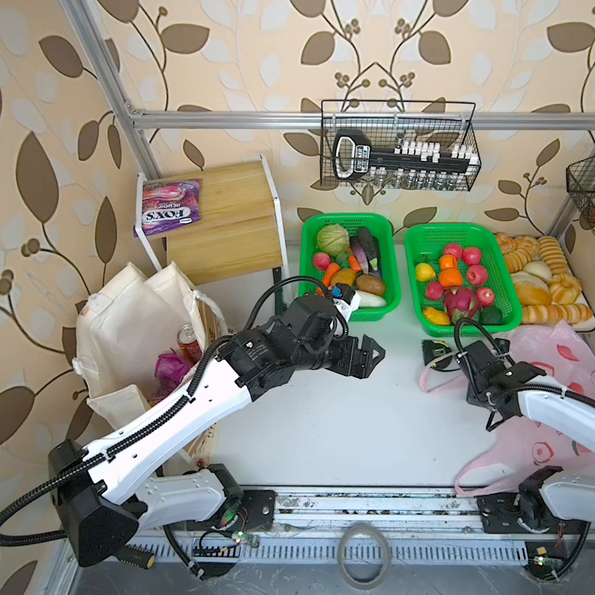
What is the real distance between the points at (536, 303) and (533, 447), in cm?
39.4
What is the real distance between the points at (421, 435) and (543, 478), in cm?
26.2
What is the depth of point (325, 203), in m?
1.150
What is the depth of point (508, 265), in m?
1.106
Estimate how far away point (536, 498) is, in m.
0.650
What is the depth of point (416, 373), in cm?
93.1
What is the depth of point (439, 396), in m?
0.893
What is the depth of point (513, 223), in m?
1.200
